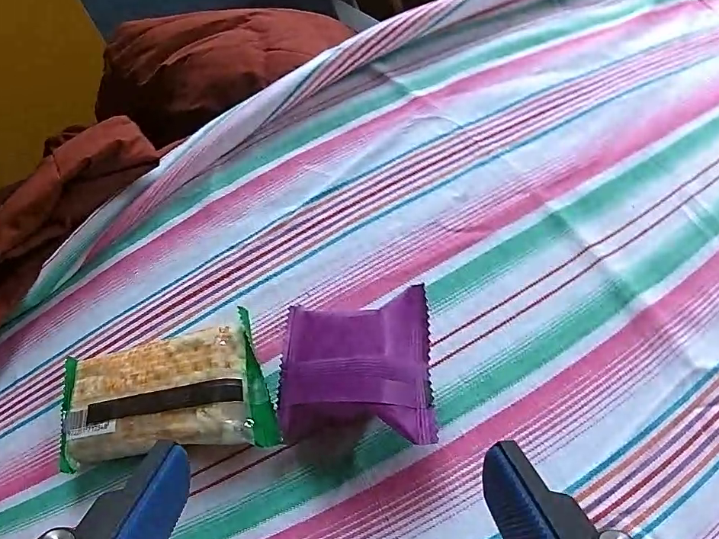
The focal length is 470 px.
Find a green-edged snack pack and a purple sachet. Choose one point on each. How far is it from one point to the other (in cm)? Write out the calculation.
Green-edged snack pack: pixel (194, 388), depth: about 18.4 cm
Purple sachet: pixel (347, 364), depth: about 16.0 cm
Gap across the image: about 6.3 cm
Depth gap = 18.4 - 16.0 = 2.4 cm
Straight-line distance = sqrt(gap across the image^2 + depth gap^2) = sqrt(6.3^2 + 2.4^2) = 6.7 cm
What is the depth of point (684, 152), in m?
0.196
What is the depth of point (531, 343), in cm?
17.5
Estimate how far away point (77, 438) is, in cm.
18.6
